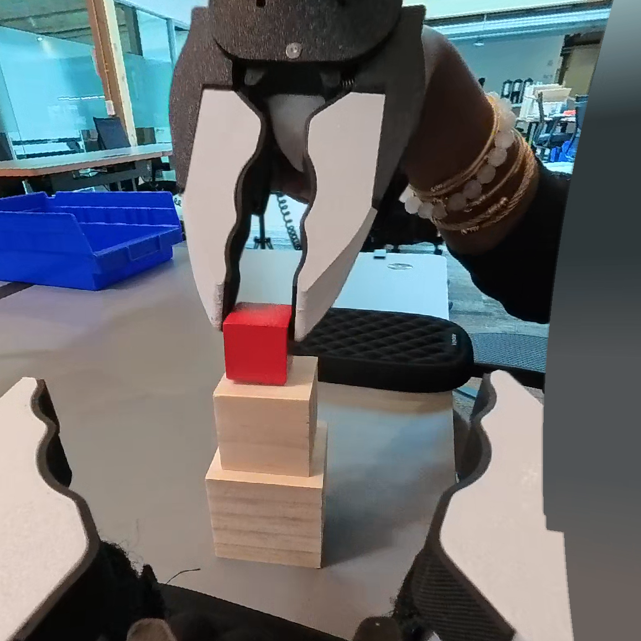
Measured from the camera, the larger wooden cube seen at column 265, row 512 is 183 mm away.
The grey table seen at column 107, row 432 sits 287 mm from the camera.
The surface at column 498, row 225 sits 322 mm from the camera.
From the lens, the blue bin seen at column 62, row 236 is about 559 mm away.
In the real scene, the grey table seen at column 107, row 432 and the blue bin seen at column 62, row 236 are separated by 376 mm, point to point.
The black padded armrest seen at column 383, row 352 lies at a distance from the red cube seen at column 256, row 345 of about 213 mm.
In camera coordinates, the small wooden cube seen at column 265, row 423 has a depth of 174 mm.
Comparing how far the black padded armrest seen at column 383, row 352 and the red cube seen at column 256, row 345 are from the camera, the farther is the black padded armrest.
